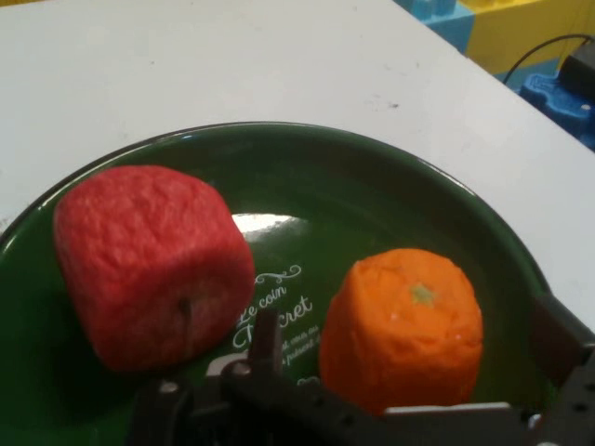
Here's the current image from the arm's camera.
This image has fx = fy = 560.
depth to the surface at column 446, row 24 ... 104cm.
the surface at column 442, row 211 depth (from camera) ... 27cm.
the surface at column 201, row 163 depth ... 28cm.
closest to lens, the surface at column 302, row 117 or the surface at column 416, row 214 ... The surface at column 416, row 214.
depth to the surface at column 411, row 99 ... 38cm.
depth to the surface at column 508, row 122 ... 37cm.
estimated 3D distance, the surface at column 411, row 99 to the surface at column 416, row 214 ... 14cm.
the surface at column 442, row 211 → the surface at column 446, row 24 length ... 88cm.
